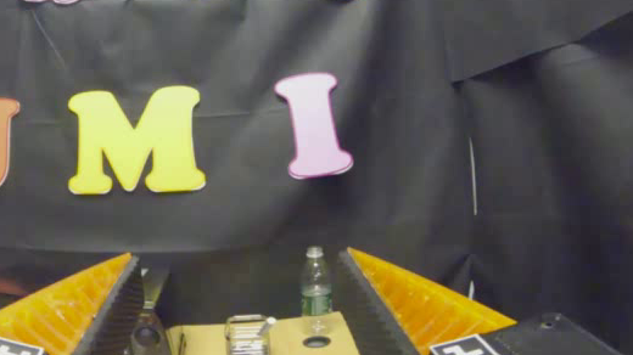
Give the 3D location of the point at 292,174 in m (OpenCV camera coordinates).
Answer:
(-0.061, -0.008, 1.026)

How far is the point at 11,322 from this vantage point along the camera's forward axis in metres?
0.083

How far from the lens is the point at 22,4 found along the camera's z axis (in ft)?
2.645

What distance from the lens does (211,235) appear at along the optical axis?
96.6 centimetres

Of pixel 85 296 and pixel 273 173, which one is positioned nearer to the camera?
pixel 85 296

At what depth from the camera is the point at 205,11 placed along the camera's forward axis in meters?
1.001

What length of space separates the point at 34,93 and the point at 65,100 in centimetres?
9.6

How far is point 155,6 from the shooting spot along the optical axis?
961 mm

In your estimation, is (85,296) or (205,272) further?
(205,272)

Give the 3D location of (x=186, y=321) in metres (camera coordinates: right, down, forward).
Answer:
(-0.312, 0.445, 0.928)

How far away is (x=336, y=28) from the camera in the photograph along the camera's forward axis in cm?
110.5

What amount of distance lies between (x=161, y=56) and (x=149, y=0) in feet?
0.708

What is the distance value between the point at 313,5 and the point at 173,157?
2.194ft

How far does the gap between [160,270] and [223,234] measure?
263 mm

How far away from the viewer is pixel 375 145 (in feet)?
3.612

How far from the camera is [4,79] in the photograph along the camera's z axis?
0.800m

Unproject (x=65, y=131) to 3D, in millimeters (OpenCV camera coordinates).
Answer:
(-658, -115, 871)

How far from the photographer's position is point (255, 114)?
40.24 inches

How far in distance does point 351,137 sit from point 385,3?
1.737ft

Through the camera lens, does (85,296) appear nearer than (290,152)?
Yes

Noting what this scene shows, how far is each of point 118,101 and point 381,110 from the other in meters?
0.742
